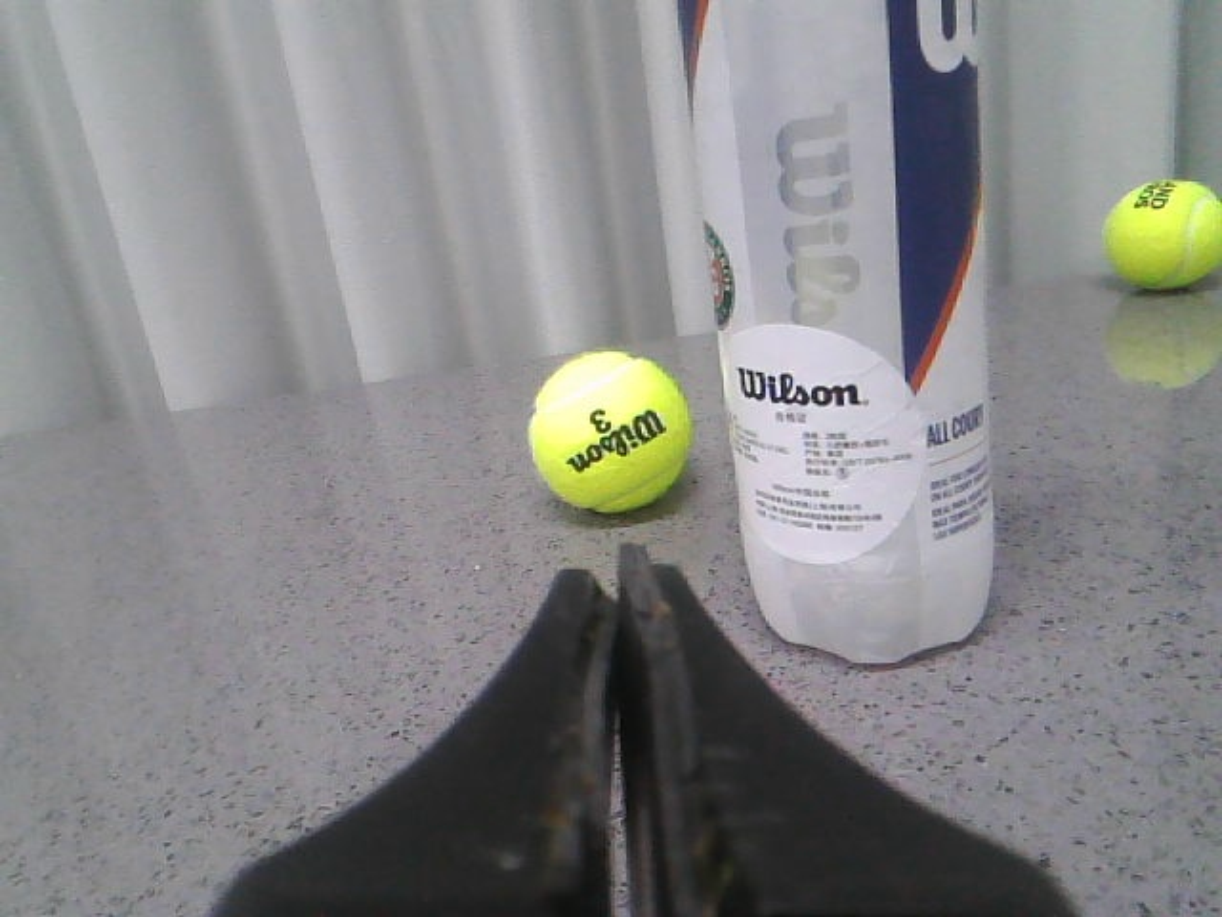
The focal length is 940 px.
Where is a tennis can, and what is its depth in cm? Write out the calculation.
Position in the image: (850, 325)
Opposite edges: (721, 334), (986, 326)
Span in pixels = sqrt((986 - 721)**2 + (334 - 326)**2) = 265 px
Physical span ~ 6.9 cm
Depth = focal length * physical span / span in pixels = 940 * 6.9 / 265 = 24.5 cm
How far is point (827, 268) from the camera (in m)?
0.234
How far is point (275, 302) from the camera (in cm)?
68.9
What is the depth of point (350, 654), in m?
0.325
